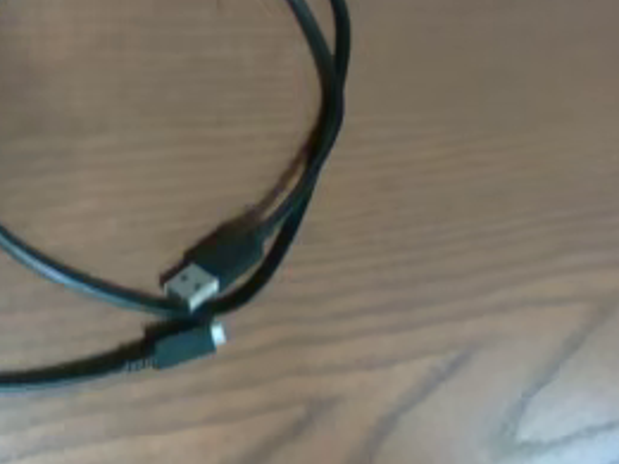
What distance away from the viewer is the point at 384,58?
31.5 centimetres

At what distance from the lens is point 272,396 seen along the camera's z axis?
0.896 ft

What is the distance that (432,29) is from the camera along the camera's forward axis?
0.333 metres

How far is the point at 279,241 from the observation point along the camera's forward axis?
275 millimetres

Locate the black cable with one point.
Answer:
(201, 274)

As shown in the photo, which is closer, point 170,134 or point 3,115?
point 3,115

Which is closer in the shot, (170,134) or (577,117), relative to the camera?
(170,134)

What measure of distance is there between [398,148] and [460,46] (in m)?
0.059

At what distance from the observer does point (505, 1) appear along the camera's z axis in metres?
0.367

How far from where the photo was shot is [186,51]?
25.3cm

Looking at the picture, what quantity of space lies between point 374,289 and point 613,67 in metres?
0.197

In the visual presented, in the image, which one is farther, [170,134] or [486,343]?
[486,343]

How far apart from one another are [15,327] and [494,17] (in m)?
0.251

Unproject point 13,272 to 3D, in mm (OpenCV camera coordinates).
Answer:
(-85, 11, 210)

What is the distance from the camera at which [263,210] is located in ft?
0.894

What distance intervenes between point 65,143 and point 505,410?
233 millimetres

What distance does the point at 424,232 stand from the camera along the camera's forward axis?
32.8cm

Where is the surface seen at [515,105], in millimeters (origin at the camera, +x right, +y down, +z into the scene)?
(88, -56, 370)
